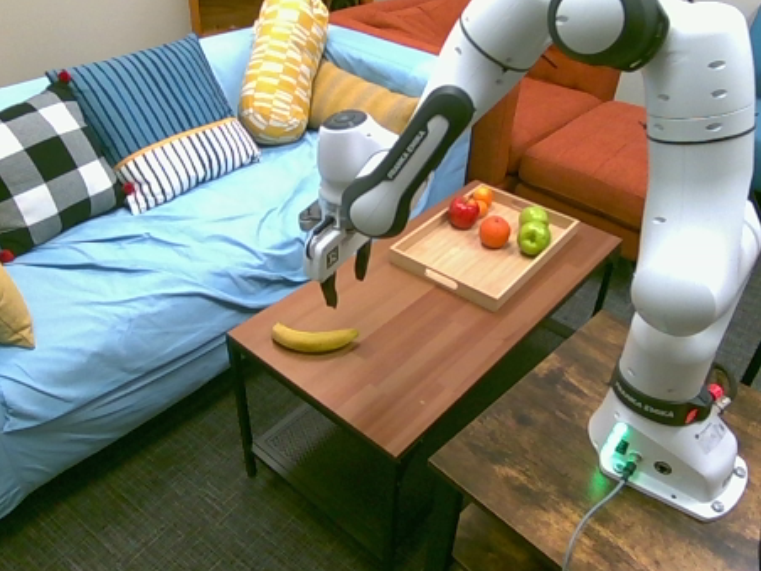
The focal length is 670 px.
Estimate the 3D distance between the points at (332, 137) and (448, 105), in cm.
22.0
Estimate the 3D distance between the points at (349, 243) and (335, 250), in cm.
3.7
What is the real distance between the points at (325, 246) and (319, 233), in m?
0.025
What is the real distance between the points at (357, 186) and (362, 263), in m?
0.310
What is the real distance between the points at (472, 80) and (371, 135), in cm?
20.8
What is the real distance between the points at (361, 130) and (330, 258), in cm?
22.1
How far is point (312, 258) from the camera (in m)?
1.067
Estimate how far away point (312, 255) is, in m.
1.060
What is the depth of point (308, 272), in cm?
108.5
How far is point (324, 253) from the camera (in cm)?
106.0
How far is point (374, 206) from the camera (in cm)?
92.0
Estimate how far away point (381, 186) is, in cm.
90.8
